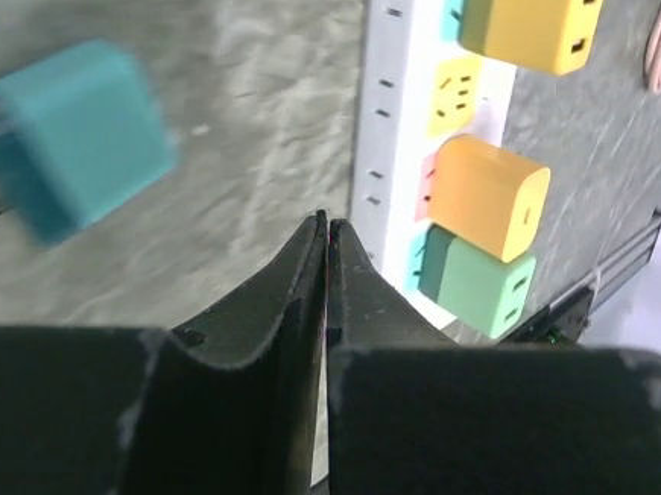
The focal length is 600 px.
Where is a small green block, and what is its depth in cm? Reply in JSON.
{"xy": [480, 289], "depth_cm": 26.7}
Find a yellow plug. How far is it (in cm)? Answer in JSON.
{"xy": [531, 15], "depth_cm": 21.6}
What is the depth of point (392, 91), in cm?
24.1
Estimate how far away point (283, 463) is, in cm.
6.4
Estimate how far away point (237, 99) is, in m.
0.215
